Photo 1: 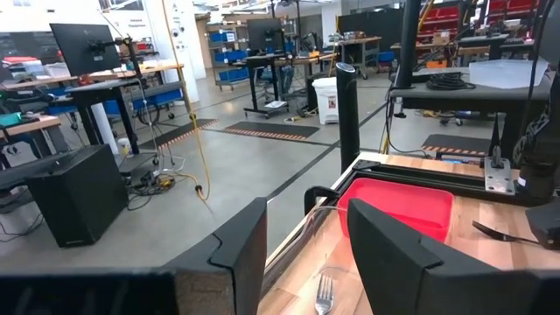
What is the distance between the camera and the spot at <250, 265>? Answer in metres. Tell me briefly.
Approximately 0.07 m.
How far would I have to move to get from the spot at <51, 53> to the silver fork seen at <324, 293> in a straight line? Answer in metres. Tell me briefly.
Best guess: 5.45 m.
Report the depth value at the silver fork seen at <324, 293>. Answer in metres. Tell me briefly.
About 0.42 m from the camera.
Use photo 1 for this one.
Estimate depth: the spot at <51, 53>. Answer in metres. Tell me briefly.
It's about 4.18 m away.
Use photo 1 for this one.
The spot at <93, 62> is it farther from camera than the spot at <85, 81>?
no
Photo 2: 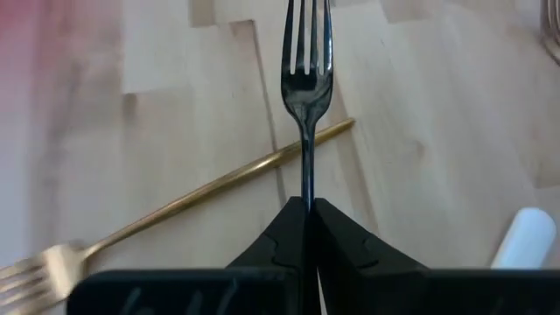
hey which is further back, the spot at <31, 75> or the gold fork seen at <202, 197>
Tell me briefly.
The spot at <31, 75> is deeper.
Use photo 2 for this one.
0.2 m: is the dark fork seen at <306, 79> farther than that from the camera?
no
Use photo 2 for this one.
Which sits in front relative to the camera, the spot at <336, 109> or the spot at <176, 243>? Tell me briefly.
The spot at <176, 243> sits closer.
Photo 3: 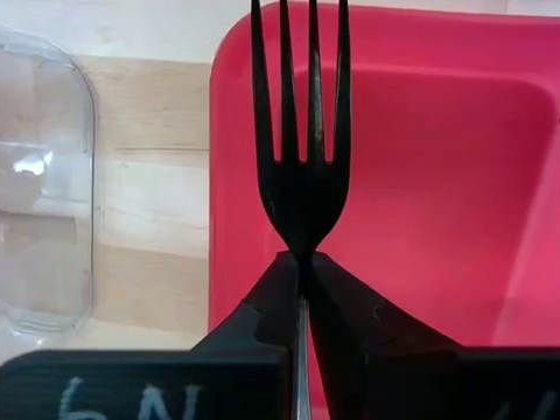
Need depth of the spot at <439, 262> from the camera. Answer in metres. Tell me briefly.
The camera is 0.17 m from the spot at <439, 262>.
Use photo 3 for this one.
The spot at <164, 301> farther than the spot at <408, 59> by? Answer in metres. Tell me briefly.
Just about 0.05 m.
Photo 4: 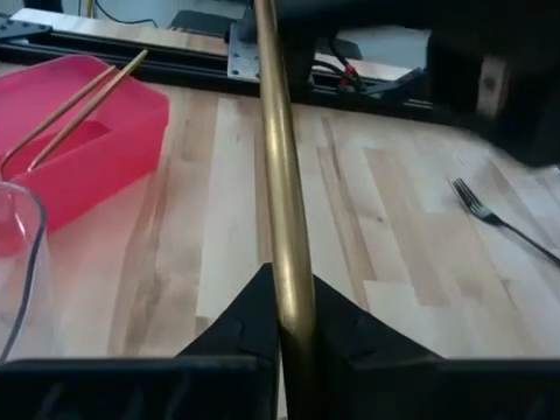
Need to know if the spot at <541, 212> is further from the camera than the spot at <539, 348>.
yes
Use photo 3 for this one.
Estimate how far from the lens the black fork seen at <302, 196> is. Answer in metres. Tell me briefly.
The camera is 0.10 m from the black fork seen at <302, 196>.
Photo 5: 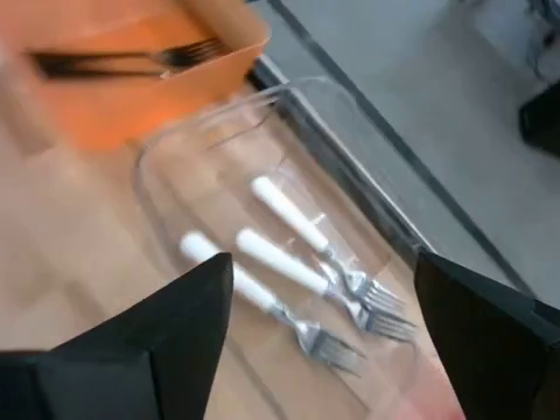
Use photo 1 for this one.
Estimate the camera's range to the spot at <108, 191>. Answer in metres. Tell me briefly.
About 2.18 m.
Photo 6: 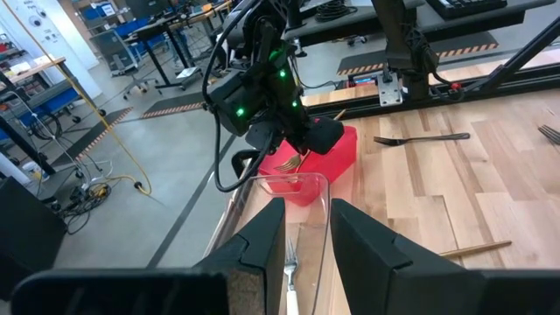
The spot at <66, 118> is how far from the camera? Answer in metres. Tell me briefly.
The camera is 4.04 m from the spot at <66, 118>.
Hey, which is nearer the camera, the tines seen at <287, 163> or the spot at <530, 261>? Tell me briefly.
The spot at <530, 261> is the nearer one.
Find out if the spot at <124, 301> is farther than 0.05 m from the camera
no
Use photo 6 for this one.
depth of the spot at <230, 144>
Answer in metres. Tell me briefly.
Depth: 2.57 m.
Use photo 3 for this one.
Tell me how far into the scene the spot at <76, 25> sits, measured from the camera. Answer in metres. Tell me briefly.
It's 0.16 m away.
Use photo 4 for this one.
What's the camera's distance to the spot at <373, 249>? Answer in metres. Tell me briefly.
The spot at <373, 249> sits about 0.34 m away.
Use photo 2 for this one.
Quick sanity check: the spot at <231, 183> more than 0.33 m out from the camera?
no
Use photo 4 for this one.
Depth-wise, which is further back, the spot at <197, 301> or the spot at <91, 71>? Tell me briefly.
The spot at <91, 71>.
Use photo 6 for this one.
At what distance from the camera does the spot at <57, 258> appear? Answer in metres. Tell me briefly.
It's 2.01 m away.
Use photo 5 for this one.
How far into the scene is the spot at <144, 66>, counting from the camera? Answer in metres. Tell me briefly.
The depth is 0.35 m.
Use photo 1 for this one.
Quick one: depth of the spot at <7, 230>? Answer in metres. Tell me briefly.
Close to 2.22 m.
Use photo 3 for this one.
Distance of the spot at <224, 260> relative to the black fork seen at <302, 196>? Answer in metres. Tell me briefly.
Roughly 0.09 m.
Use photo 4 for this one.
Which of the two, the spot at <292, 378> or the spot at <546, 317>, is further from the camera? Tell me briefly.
The spot at <546, 317> is deeper.
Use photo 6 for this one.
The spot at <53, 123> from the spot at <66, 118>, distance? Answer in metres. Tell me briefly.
Best guess: 0.46 m.
